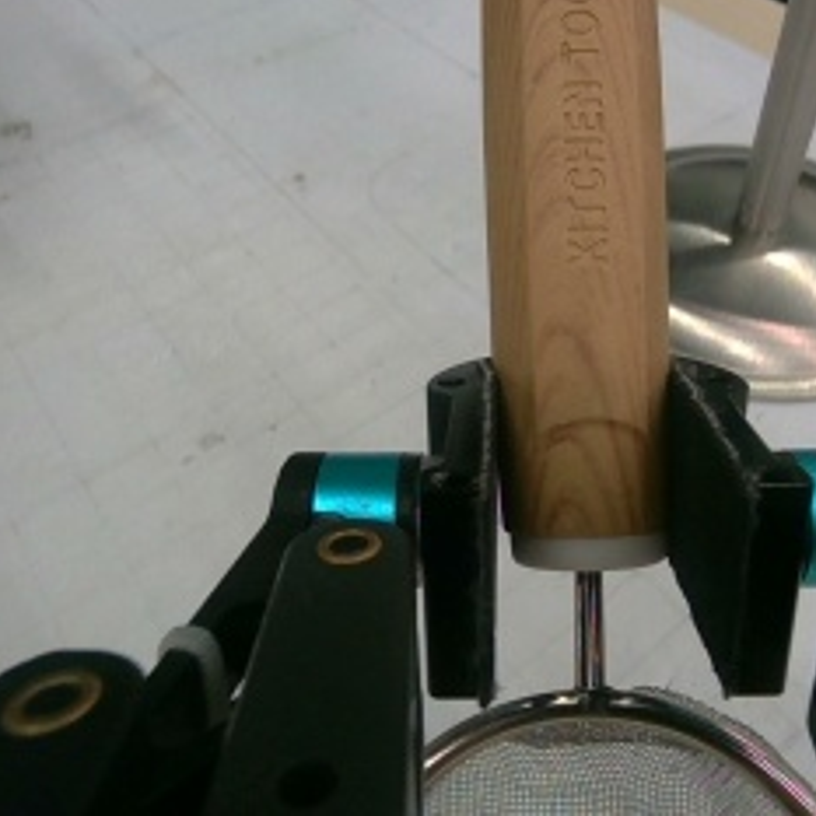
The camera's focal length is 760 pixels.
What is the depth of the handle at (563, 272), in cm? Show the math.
Physical size ≈ 2.3 cm
Opposite edges: (493, 275), (664, 269)
Size in the image = √((664 − 493)² + (275 − 269)²) = 171 px
Depth = focal length × physical size / size in the image = 760 × 2.3 / 171 = 10.2 cm
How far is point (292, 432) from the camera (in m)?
0.260
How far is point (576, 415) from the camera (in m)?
0.098
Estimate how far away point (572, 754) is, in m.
0.089
